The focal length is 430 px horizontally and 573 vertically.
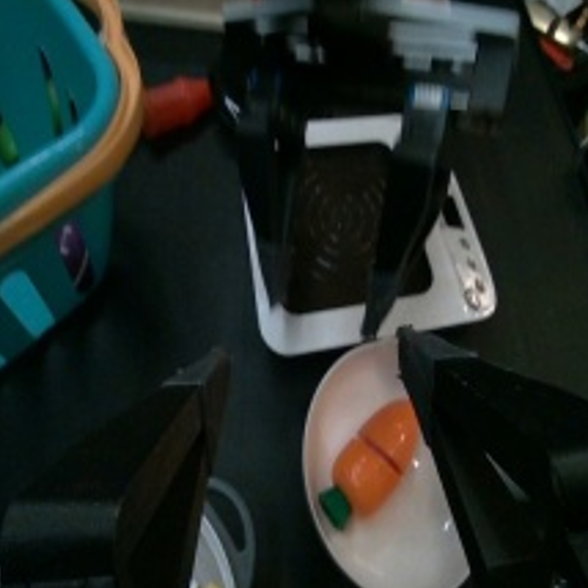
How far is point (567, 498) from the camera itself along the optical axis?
70 millimetres

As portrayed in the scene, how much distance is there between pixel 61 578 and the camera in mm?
70

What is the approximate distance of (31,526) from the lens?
0.232ft

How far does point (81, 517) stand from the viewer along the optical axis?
71 millimetres

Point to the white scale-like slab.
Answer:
(366, 278)

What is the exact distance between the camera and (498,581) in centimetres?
9.8
